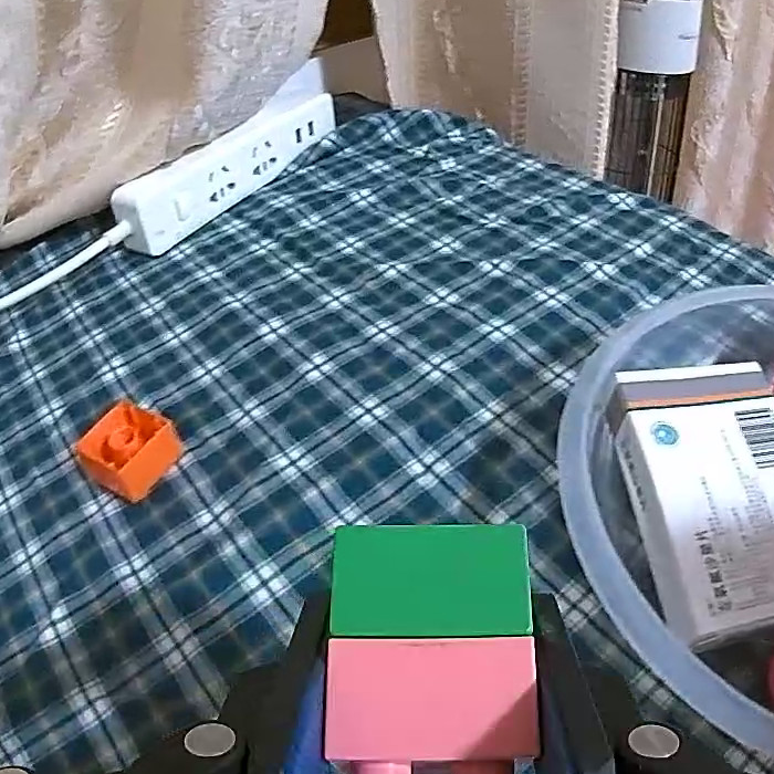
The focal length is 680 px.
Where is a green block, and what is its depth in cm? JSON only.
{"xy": [397, 579], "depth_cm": 10.5}
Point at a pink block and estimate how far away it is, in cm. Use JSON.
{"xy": [403, 699], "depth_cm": 9.5}
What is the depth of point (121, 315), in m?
0.351
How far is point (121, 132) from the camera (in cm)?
39.1
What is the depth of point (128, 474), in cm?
24.6
